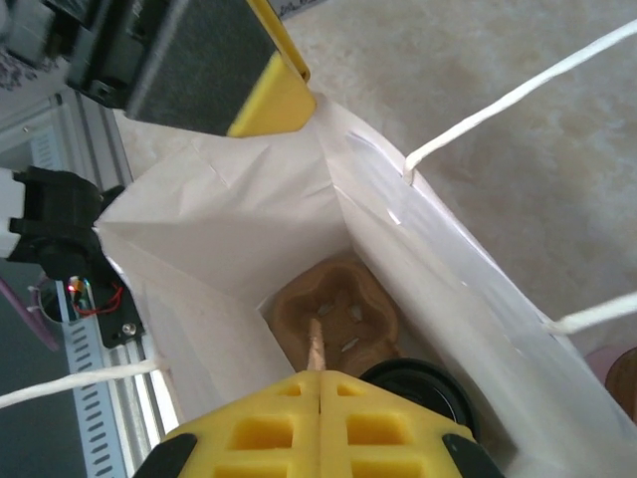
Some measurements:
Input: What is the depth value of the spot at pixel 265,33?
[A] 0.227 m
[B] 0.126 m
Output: B
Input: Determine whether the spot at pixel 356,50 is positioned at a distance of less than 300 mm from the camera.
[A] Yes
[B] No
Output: B
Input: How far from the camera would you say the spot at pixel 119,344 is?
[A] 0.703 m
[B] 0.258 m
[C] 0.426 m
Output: C
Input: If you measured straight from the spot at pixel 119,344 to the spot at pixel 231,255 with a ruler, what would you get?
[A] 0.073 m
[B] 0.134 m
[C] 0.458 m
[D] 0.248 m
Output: D
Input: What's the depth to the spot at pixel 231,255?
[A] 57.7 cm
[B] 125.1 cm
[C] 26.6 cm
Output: C
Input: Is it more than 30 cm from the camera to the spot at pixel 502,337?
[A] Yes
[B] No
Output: B
